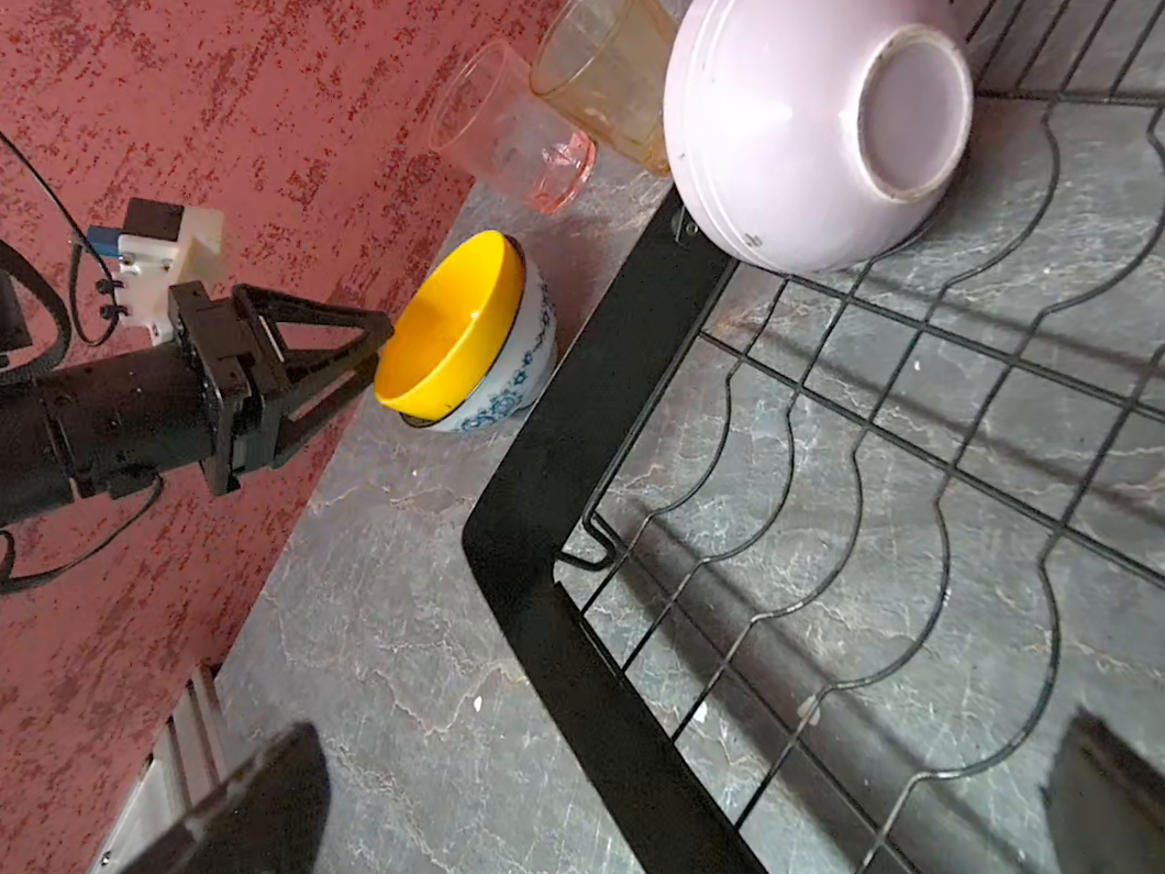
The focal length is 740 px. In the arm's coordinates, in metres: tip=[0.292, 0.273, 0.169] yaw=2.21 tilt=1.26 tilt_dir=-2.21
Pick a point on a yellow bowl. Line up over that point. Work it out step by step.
Yellow bowl: pixel (437, 354)
Spot straight below the gripper: (1081, 871)
Error right in the picture ~ -0.228 m
Error up in the picture ~ 0.225 m
Picture right, in the arm's axes = (cos(yaw), sin(yaw)) = (cos(2.21), sin(2.21)) = (-0.597, 0.803)
Picture up, in the arm's axes = (-sin(yaw), cos(yaw)) = (-0.803, -0.597)
Move = error right * picture right + error up * picture up = -0.228 * (-0.597, 0.803) + 0.225 * (-0.803, -0.597) = (-0.045, -0.317) m
Goal = tip + move = (0.292, 0.273) + (-0.045, -0.317) = (0.247, -0.044) m
Distance to move = sqrt((-0.045)**2 + (-0.317)**2) = 0.320 m
Lined up to begin with (within 0.02 m)? 0.320 >= 0.02, so no
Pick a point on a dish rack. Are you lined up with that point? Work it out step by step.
Dish rack: pixel (1111, 593)
Spot straight below the gripper: (1081, 871)
Error right in the picture ~ 0.029 m
Error up in the picture ~ 0.057 m
Picture right, in the arm's axes = (cos(yaw), sin(yaw)) = (cos(2.21), sin(2.21)) = (-0.597, 0.803)
Picture up, in the arm's axes = (-sin(yaw), cos(yaw)) = (-0.803, -0.597)
Move = error right * picture right + error up * picture up = 0.029 * (-0.597, 0.803) + 0.057 * (-0.803, -0.597) = (-0.063, -0.011) m
Goal = tip + move = (0.292, 0.273) + (-0.063, -0.011) = (0.229, 0.262) m
Distance to move = sqrt((-0.063)**2 + (-0.011)**2) = 0.064 m
Lined up (within 0.02 m)? 0.064 >= 0.02, so no
